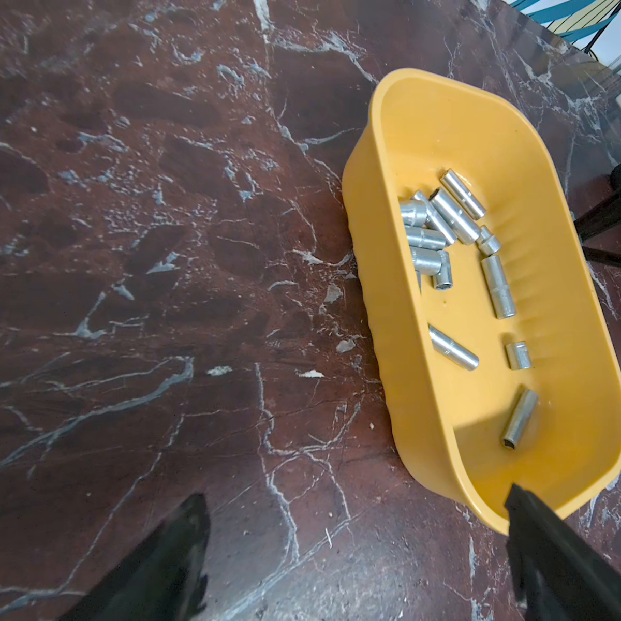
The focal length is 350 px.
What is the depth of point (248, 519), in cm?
16.6
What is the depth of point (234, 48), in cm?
22.7
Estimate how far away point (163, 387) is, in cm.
16.3
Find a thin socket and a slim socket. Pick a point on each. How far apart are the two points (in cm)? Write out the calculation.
Thin socket: at (452, 182), depth: about 28.6 cm
Slim socket: at (528, 399), depth: about 26.6 cm
Difference across the image: about 17.1 cm
Depth difference = 28.6 - 26.6 = 2.0 cm
Distance = sqrt(difference across the image^2 + depth difference^2) = sqrt(17.1^2 + 2.0^2) = 17.2 cm
